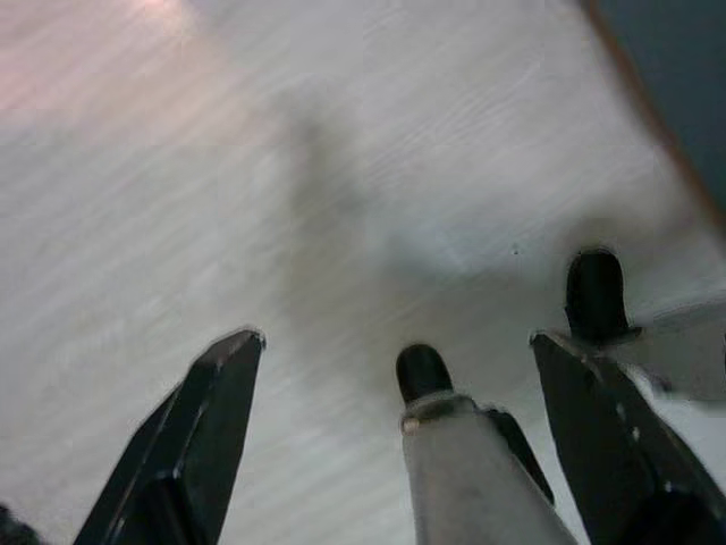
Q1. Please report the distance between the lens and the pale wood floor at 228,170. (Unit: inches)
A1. 23.4

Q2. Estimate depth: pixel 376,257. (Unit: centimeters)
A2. 58.9

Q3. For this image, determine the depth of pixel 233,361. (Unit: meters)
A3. 0.091

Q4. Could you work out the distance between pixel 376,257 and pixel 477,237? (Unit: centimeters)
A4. 13.0

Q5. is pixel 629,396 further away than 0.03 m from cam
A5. Yes.

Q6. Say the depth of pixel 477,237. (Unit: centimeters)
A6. 58.4

